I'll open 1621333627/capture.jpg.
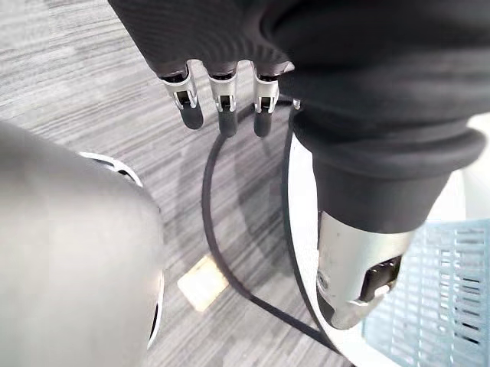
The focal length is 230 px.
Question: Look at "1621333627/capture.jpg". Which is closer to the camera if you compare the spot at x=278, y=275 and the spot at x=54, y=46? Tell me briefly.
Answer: That would be the spot at x=54, y=46.

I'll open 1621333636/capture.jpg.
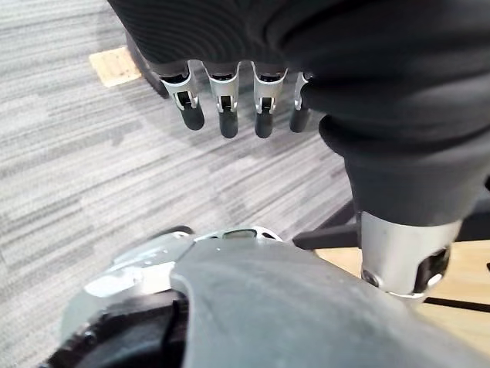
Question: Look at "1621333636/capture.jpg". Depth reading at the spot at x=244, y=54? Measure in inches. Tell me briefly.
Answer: The spot at x=244, y=54 sits about 3.2 inches away.

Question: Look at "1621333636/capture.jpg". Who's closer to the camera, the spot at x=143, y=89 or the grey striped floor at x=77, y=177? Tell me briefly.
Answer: The grey striped floor at x=77, y=177 is nearer the lens.

